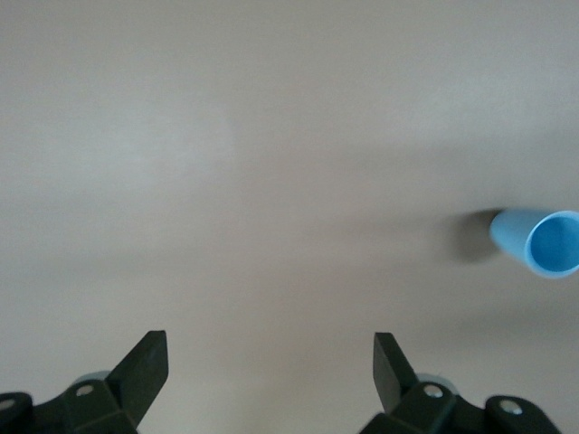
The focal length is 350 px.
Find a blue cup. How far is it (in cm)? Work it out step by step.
Pixel: (541, 239)
Endpoints: (534, 210), (534, 271)
Apparent span = 271 - 210 = 61 px
Physical span ≈ 7.9 cm
Distance from the camera = focal length · physical span / apparent span = 350 · 7.9 / 61 = 45.3 cm
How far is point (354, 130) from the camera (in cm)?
48.4
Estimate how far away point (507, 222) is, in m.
0.48
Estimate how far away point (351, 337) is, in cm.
54.4
